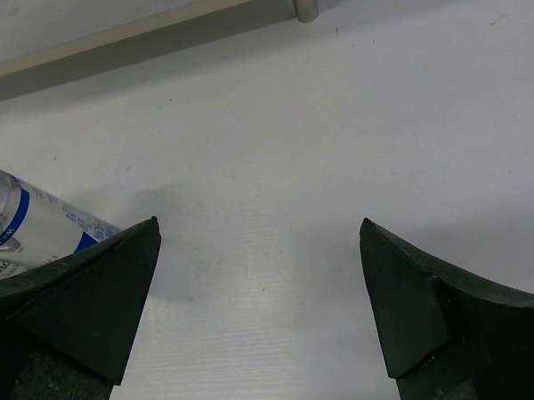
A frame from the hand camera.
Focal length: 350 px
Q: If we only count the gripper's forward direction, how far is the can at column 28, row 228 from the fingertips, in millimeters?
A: 37 mm ahead.
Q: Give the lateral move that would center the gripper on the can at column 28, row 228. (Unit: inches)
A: My estimate is 5.8 in left.
